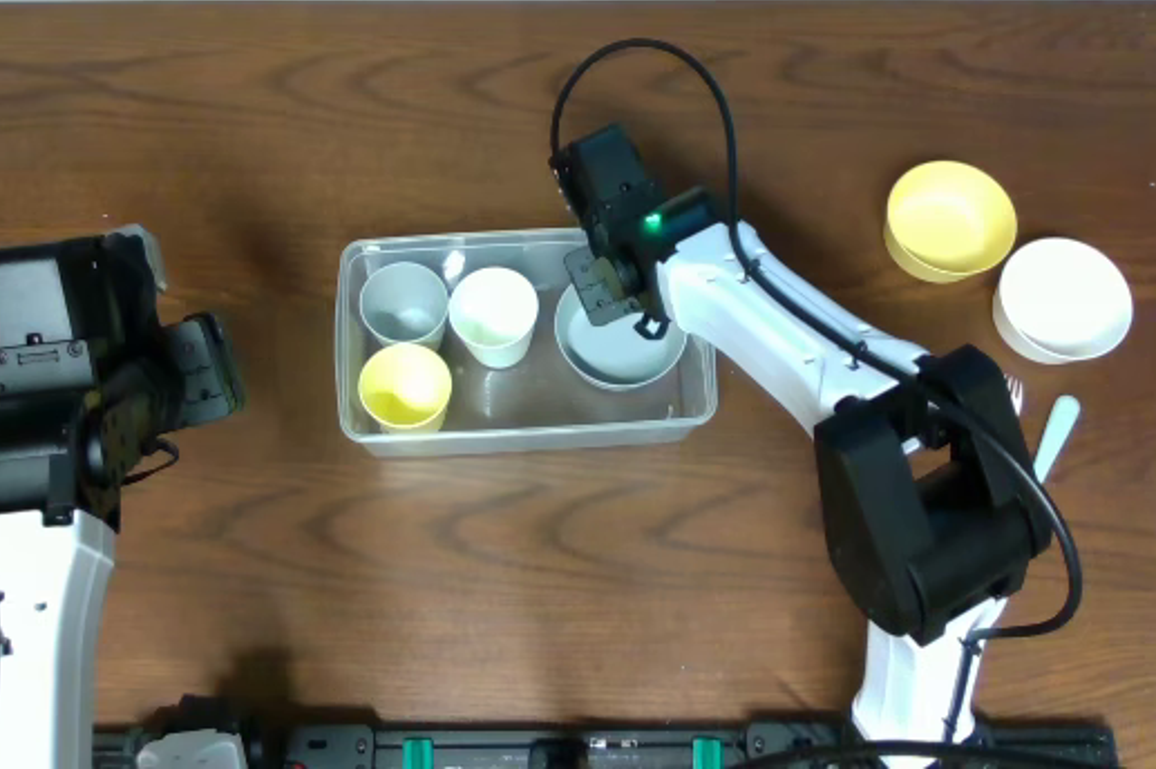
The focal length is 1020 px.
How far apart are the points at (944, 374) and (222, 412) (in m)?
0.416
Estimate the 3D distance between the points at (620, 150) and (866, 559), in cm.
33.2
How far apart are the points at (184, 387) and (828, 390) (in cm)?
38.2
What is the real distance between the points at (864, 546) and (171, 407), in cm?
39.9
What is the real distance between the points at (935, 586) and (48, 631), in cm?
40.7
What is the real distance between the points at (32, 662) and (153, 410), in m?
0.189
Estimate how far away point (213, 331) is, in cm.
65.6
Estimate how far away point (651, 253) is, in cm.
63.3
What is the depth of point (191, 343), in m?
0.630
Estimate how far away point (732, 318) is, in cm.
58.7
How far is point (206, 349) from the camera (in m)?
0.631
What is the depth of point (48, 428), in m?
0.460
